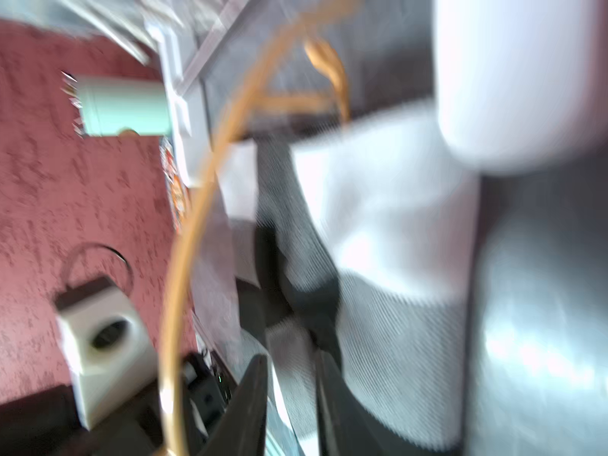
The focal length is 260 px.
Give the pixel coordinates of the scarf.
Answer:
(382, 237)

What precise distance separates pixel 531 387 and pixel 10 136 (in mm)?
855

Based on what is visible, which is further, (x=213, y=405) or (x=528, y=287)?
(x=213, y=405)

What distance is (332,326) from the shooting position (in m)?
0.17

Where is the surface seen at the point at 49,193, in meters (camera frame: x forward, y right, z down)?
(0.548, -0.584, -0.074)

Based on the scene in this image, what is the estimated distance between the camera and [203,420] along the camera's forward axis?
0.640ft

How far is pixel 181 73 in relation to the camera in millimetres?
326

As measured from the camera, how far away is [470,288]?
0.406 ft

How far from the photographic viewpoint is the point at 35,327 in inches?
21.91

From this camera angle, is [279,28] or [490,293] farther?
[279,28]

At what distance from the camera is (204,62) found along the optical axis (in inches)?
9.88

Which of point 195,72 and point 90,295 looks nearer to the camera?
point 90,295

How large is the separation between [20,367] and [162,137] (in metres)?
0.59

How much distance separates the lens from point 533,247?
0.10 metres

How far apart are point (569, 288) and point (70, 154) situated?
814mm

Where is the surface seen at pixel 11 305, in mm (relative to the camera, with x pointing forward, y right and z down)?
(529, -651, 161)

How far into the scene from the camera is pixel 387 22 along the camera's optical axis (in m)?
0.13

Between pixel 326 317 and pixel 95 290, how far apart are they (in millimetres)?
146
